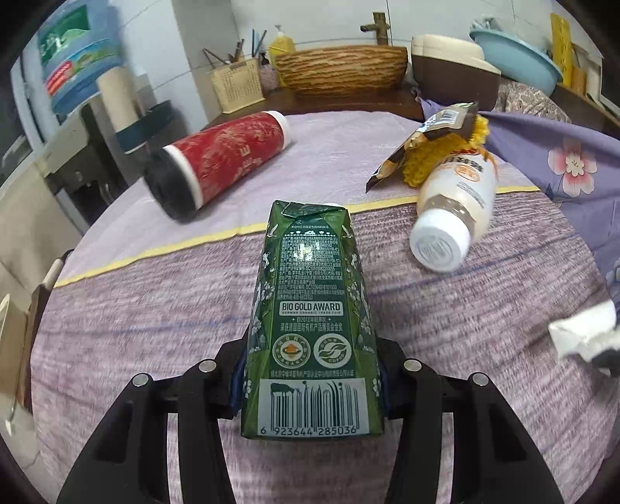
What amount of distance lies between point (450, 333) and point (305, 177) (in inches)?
8.33

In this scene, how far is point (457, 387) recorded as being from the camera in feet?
0.213

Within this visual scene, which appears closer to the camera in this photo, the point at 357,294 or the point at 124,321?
the point at 357,294

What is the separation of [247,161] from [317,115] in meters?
0.239

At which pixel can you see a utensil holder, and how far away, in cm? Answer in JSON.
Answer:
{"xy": [236, 85], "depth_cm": 53.8}

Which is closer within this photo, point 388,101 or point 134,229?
point 134,229

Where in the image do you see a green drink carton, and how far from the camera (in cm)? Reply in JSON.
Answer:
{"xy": [310, 321], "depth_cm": 8.2}

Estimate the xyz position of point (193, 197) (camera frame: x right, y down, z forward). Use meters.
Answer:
(-0.113, -0.060, 0.204)

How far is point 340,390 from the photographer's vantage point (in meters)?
0.068

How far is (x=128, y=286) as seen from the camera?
7.49 inches

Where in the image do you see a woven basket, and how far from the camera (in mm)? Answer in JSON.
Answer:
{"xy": [340, 69], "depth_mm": 413}

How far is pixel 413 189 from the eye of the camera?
221 mm

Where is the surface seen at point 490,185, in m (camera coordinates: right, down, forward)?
(0.138, -0.058, 0.139)

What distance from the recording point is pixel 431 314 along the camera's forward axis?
0.457 feet

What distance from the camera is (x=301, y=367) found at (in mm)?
72

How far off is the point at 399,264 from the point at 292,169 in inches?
6.90

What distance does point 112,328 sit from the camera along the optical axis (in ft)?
0.525

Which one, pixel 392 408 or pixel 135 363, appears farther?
pixel 135 363

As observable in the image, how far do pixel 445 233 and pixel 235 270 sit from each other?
0.154 m

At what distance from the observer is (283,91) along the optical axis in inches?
26.10
